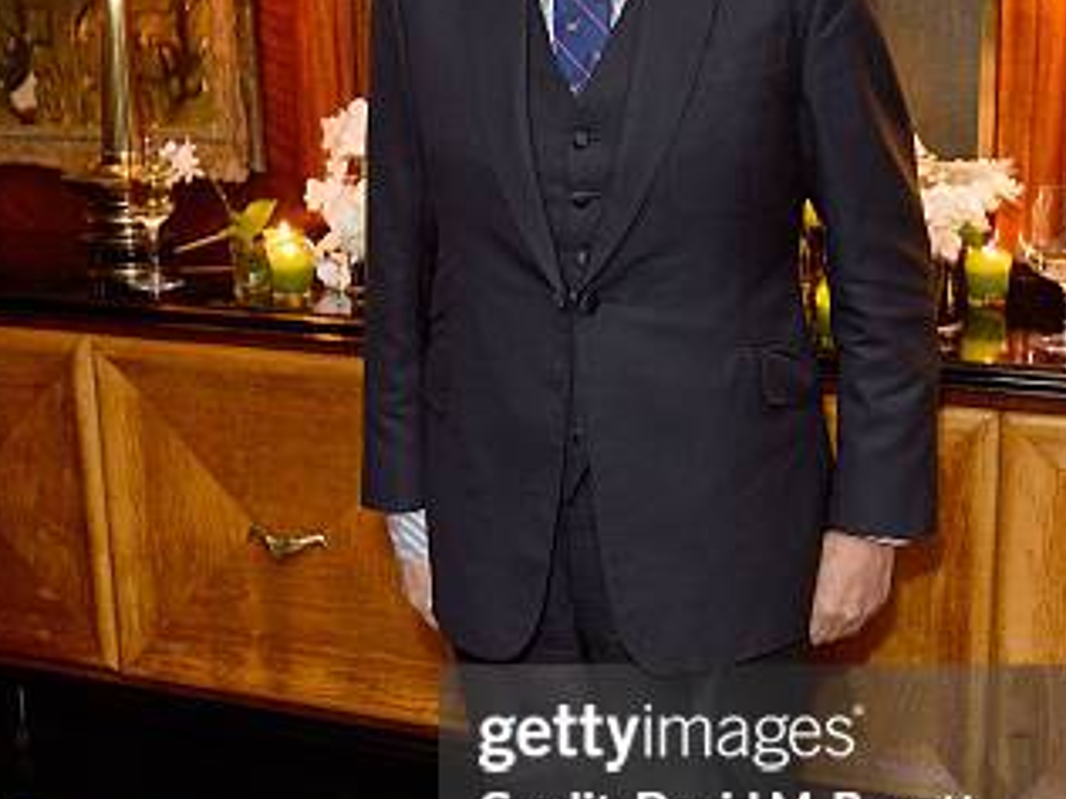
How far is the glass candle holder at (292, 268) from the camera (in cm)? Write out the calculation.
Edges: (284, 220), (295, 306)
Real size ≈ 12.3 cm
Size in pixels = sqrt((295 - 284)^2 + (306 - 220)^2) = 87 px
Focal length ≈ 1850 px
Distance = focal length * real size / size in pixels = 1850 * 12.3 / 87 = 261.6 cm
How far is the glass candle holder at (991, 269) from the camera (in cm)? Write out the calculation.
Edges: (995, 235), (995, 311)
Real size ≈ 9.7 cm
Size in pixels = 311 - 235 = 76 px
Distance = focal length * real size / size in pixels = 1850 * 9.7 / 76 = 236.1 cm
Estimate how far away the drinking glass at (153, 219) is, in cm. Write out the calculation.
Edges: (154, 142), (157, 298)
Real size ≈ 23.0 cm
Size in pixels = sqrt((157 - 154)^2 + (298 - 142)^2) = 156 px
Distance = focal length * real size / size in pixels = 1850 * 23.0 / 156 = 272.8 cm
